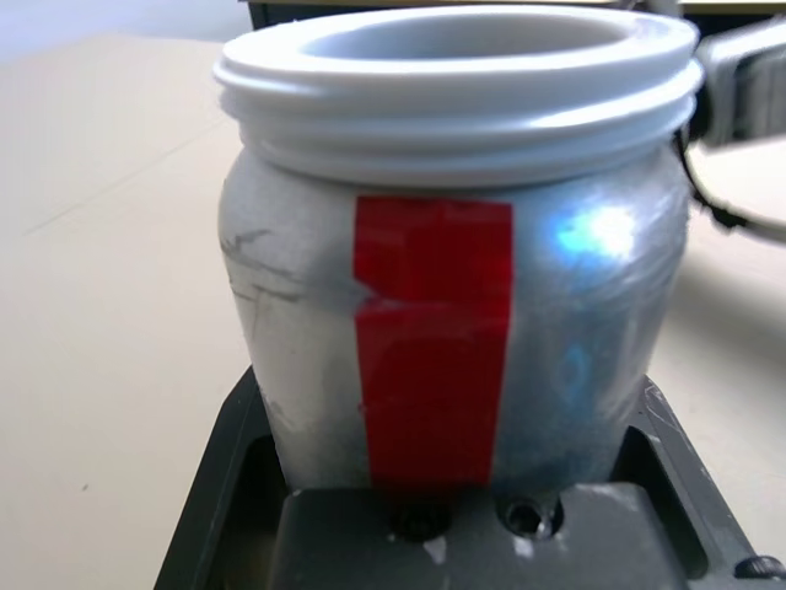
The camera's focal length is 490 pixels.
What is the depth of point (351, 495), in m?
0.065
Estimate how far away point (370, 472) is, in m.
0.069
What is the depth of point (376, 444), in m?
0.066
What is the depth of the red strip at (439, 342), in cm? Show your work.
True size ~ 1.7 cm
Edges: (357, 342), (505, 342)
Size in pixels = 505 - 357 = 148 px
Distance = focal length * true size / size in pixels = 490 * 1.7 / 148 = 5.6 cm
